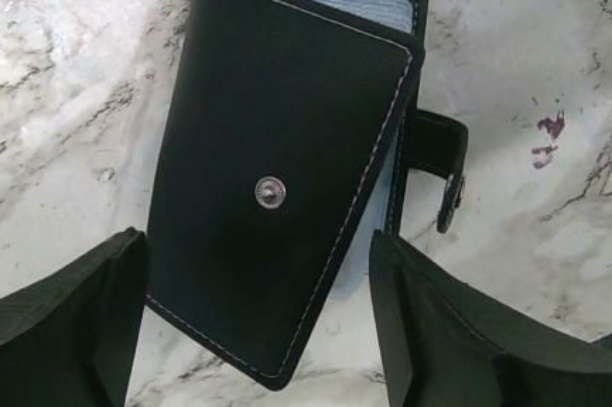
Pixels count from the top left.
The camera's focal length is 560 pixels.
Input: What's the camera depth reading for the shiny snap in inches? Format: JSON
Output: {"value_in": 6.0}
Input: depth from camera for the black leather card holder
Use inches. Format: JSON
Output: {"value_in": 5.7}
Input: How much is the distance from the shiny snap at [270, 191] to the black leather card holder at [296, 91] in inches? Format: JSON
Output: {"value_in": 1.1}
